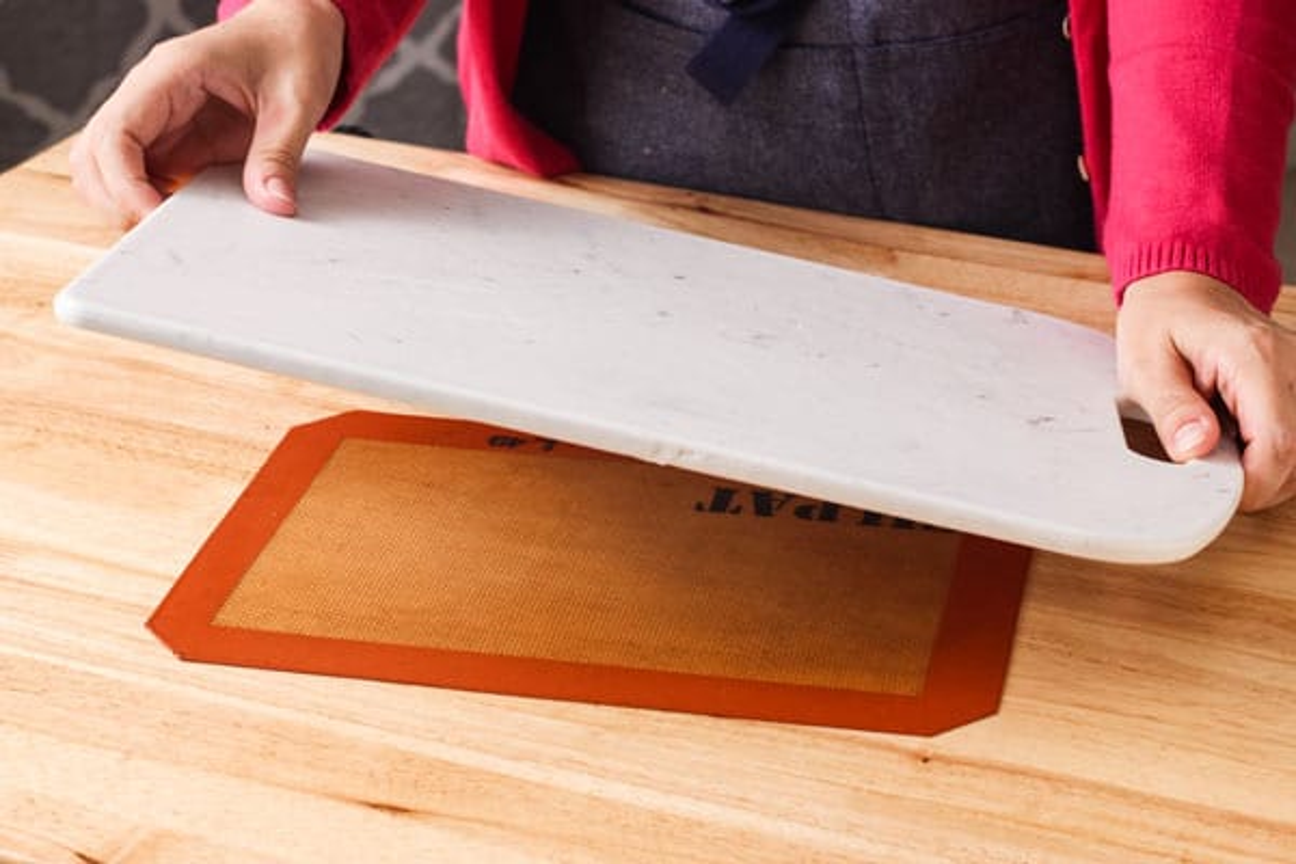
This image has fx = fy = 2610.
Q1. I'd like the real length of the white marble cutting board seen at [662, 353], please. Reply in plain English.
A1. The object referred to as the white marble cutting board seen at [662, 353] is roughly 16.1 in long.

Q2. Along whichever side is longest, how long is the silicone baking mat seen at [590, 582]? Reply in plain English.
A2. The actual length of the silicone baking mat seen at [590, 582] is close to 11.8 in.

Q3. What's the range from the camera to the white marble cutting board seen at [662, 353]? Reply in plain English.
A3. The white marble cutting board seen at [662, 353] appears at a camera distance of 36.8 in.

